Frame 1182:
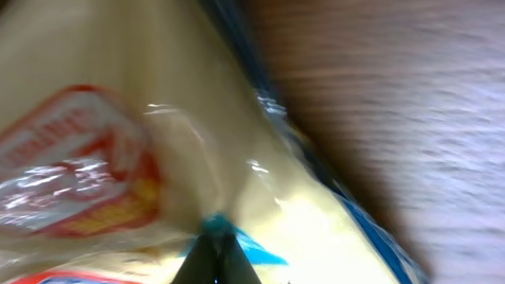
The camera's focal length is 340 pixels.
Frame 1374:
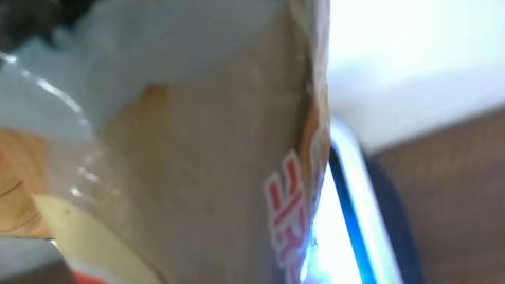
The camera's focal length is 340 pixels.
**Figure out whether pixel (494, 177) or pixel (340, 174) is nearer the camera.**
pixel (340, 174)

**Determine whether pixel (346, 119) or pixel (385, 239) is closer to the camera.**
pixel (385, 239)

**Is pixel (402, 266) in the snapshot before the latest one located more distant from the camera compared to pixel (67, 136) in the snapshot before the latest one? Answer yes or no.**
yes

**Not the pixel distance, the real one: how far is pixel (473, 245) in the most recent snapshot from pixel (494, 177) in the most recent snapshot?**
around 3.9 cm

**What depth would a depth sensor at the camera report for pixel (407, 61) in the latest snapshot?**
around 19.8 cm

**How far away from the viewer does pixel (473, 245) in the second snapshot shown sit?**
around 19.1 cm

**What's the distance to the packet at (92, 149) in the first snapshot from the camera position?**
around 8.4 cm

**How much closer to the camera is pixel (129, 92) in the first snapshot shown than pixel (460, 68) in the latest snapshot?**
12.5 cm

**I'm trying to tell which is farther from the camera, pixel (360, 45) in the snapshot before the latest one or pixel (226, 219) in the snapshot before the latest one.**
pixel (226, 219) in the snapshot before the latest one

